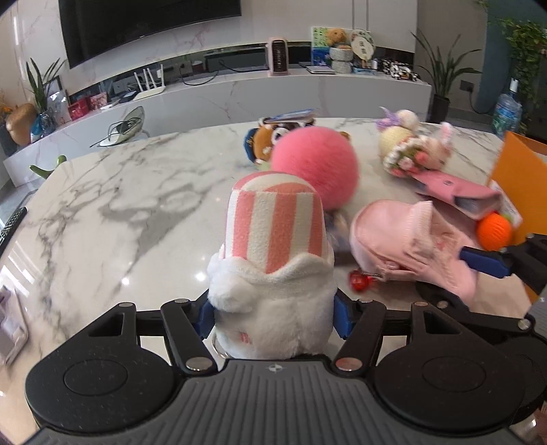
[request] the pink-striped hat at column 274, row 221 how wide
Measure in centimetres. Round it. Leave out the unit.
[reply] 5
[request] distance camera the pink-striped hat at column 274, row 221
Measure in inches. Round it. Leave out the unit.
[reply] 4
